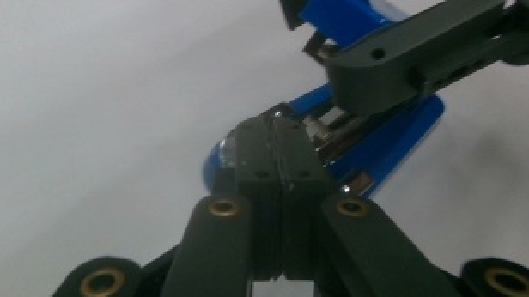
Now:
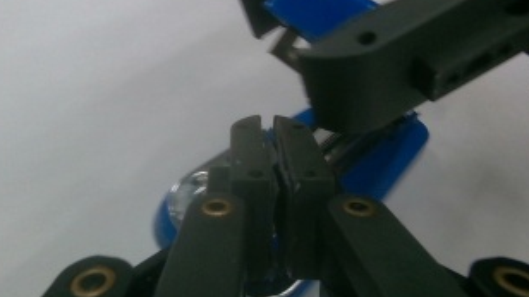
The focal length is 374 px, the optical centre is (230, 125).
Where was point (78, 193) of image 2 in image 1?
[134, 139]
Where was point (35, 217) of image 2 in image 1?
[99, 156]
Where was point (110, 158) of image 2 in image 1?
[160, 113]
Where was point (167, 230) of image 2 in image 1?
[212, 172]
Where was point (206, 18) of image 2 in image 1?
out of view
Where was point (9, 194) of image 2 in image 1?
[77, 136]
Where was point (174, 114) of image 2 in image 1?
[214, 80]
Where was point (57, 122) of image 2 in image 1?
[113, 80]
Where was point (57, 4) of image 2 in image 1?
out of view
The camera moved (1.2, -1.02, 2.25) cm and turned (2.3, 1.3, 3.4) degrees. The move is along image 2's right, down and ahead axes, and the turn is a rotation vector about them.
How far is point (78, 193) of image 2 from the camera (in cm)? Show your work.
Same point in image 1: (134, 139)
Lens distortion: small
With the camera's turn undone = (134, 139) rotated by (-2.3, -1.3, -3.4) degrees = (126, 160)
Disparity in x = 126 − 78 = 48 px
Pixels from centre = 126 − 230 = -104 px
Depth = (focal length × move right − pixels from centre × move ahead) ÷ disparity = (374 × 1.2 − (-104) × 2.25) ÷ 48 = (448.8 − (-234)) ÷ 48 = 682.8 ÷ 48 = 14.2 cm
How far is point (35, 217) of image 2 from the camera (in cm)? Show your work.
Same point in image 1: (99, 156)
Lens distortion: small
With the camera's turn undone = (99, 156) rotated by (-2.3, -1.3, -3.4) degrees = (91, 180)
Disparity in x = 91 − 35 = 56 px
Pixels from centre = 91 − 230 = -139 px
Depth = (focal length × move right − pixels from centre × move ahead) ÷ disparity = (374 × 1.2 − (-139) × 2.25) ÷ 56 = (448.8 − (-312.75)) ÷ 56 = 761.55 ÷ 56 = 13.6 cm
